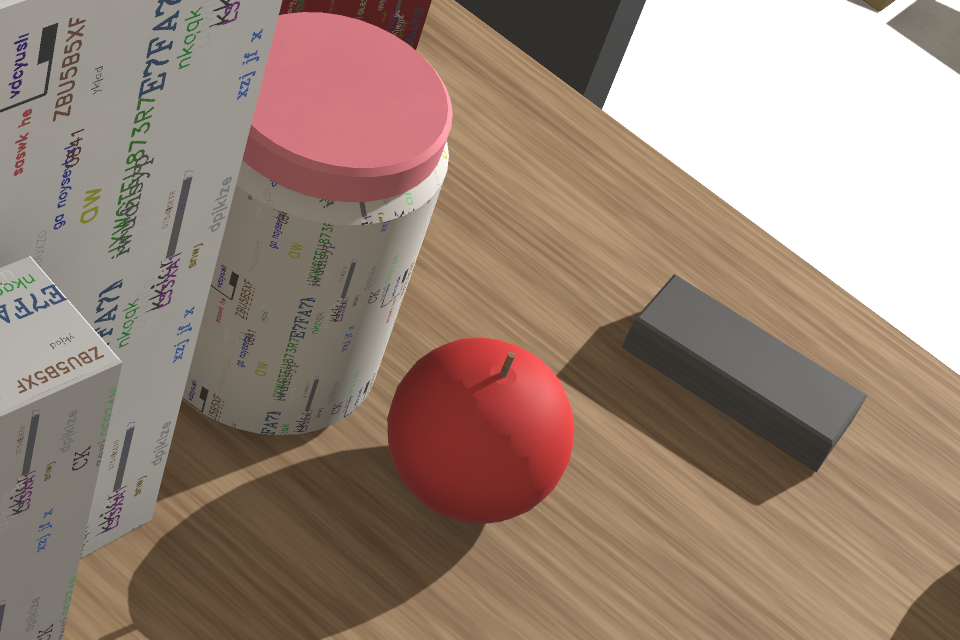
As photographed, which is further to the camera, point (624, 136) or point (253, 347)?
point (624, 136)

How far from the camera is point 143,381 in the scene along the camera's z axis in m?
0.654

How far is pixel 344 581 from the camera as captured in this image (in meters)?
0.729

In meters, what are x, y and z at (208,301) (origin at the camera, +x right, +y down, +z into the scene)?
(-0.090, -0.006, 0.719)

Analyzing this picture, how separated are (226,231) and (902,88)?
1.716m

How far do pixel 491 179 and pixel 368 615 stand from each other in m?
0.228

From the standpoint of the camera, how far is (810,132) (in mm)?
2220

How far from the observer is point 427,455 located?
724mm

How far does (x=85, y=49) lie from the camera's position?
520mm

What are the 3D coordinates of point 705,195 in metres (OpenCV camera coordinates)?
(0.095, -0.052, 0.912)

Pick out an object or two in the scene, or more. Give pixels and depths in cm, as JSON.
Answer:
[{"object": "jar", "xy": [320, 226], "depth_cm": 68.1}]

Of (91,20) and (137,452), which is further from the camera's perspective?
(137,452)

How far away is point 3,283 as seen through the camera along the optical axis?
0.545 m

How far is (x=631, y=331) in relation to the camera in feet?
2.721

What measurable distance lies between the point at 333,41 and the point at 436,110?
0.139 feet

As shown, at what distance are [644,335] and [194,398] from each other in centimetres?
18.0

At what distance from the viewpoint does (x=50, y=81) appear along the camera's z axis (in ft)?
1.701
